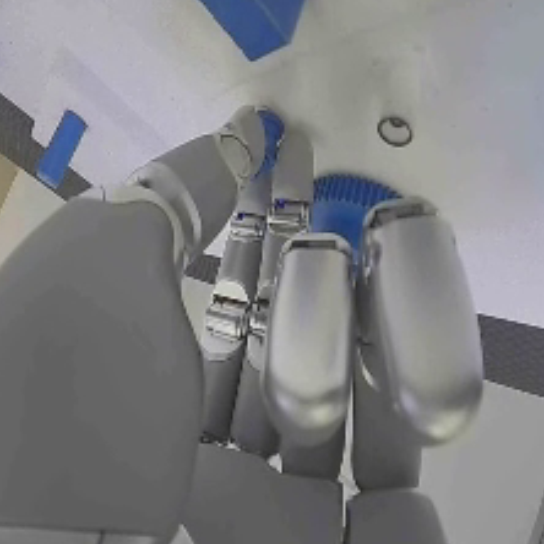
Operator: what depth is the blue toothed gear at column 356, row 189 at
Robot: around 12.9 centimeters
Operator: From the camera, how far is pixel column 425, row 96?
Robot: around 8.7 centimeters
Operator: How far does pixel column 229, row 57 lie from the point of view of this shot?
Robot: around 9.9 centimeters
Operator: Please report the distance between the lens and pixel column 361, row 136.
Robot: around 11.1 centimeters
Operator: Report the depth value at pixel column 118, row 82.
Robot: around 13.2 centimeters
